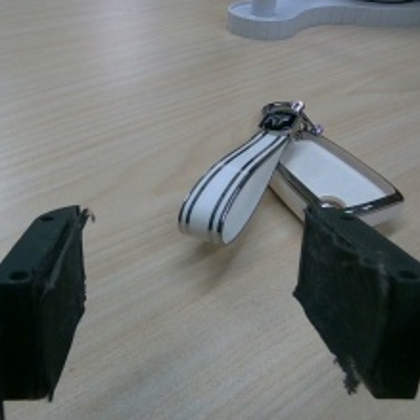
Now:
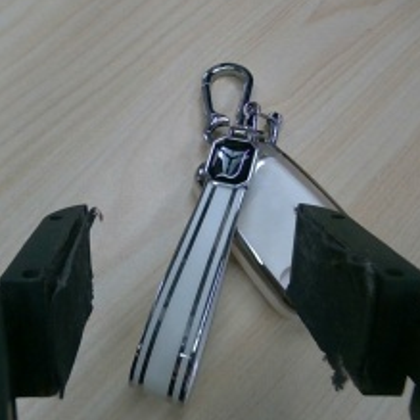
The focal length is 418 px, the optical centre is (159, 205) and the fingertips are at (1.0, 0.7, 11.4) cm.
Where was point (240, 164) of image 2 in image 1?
[285, 121]
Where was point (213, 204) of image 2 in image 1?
[262, 140]
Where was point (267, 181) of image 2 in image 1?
[309, 150]
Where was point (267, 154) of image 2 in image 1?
[309, 136]
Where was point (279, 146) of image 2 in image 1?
[321, 136]
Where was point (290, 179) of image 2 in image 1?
[330, 154]
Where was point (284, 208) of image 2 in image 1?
[322, 164]
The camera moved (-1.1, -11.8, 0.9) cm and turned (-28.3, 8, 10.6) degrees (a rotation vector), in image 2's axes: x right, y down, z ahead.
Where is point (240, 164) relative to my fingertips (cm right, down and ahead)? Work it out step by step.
Same point in image 1: (285, 121)
Lens distortion: small
Without the rotation = (285, 121) rotated by (28.3, -8, -10.6) degrees = (205, -157)
Parallax in y = -157 − 164 = -321 px
Pixels from centre = -157 − 205 = -362 px
Depth = (focal length × move down − pixels from centre × move ahead) / parallax = (418 × (-11.8) − (-362) × 0.9) / (-321) = (-4932.4 − (-325.8)) / (-321) = -4606.6 / (-321) = 14.4 cm
Right of the camera = (x − centre x) × depth / focal length = (240 − 159) × 14.4 / 418 = 2.8 cm
Down from the camera = (y − centre y) × depth / focal length = (164 − 205) × 14.4 / 418 = -1.4 cm
From the fingertips = (right, down, depth) − fingertips = (2.8, -1.4, 14.4) − (1.0, 0.7, 11.4) = (1.8, -2.1, 3.0) cm
Is that point where the fingertips would close? no
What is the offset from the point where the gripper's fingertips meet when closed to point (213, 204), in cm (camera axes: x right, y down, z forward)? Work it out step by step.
Same point in image 1: (262, 140)
Lens distortion: small
Without the rotation = (262, 140) rotated by (28.3, -8, -10.6) degrees = (180, -124)
Parallax in y = -124 − 204 = -328 px
Pixels from centre = -124 − 205 = -329 px
Depth = (focal length × move down − pixels from centre × move ahead) / parallax = (418 × (-11.8) − (-329) × 0.9) / (-328) = (-4932.4 − (-296.1)) / (-328) = -4636.3 / (-328) = 14.1 cm
Right of the camera = (x − centre x) × depth / focal length = (213 − 159) × 14.1 / 418 = 1.8 cm
Down from the camera = (y − centre y) × depth / focal length = (204 − 205) × 14.1 / 418 = 0.0 cm
From the fingertips = (right, down, depth) − fingertips = (1.8, 0.0, 14.1) − (1.0, 0.7, 11.4) = (0.8, -0.7, 2.7) cm
Is that point where the fingertips would close? no
